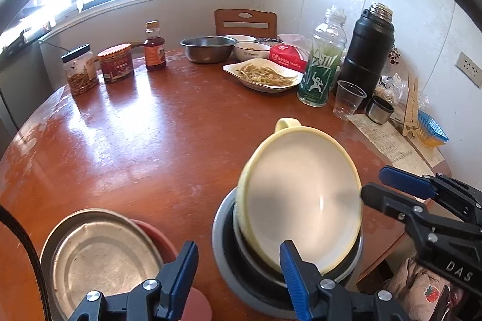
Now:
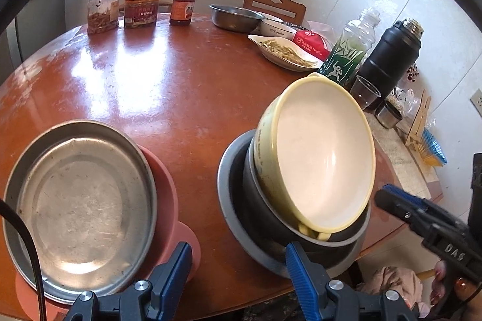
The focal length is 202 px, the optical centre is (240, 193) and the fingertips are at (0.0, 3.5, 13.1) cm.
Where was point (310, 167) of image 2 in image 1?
[296, 209]
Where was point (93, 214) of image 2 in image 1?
[118, 286]
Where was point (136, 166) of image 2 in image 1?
[143, 241]
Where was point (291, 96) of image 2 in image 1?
[263, 153]
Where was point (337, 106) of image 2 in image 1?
[312, 145]
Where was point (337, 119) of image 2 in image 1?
[316, 157]
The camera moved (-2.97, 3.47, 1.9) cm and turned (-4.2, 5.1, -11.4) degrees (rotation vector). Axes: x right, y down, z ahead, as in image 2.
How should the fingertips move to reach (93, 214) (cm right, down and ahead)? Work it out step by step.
Match in image 1: (118, 286)
Lens distortion: too large to triangulate
Depth ≈ 12.4 cm
Right of the camera ≈ -11.3 cm
Down from the camera ≈ 1.6 cm
From the fingertips = (right, down, depth) - fingertips = (-11.3, 1.6, 12.4) - (0.0, 3.5, 13.1) = (-11.3, -1.9, -0.7) cm
Between the fingers? no
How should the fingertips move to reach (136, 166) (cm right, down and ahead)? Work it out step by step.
Match in image 1: (143, 241)
Lens distortion: too large to triangulate
Depth ≈ 13.9 cm
Right of the camera ≈ -8.0 cm
Down from the camera ≈ -2.1 cm
From the fingertips = (right, down, depth) - fingertips = (-8.0, -2.1, 13.9) - (0.0, 3.5, 13.1) = (-8.0, -5.6, 0.8) cm
Between the fingers? no
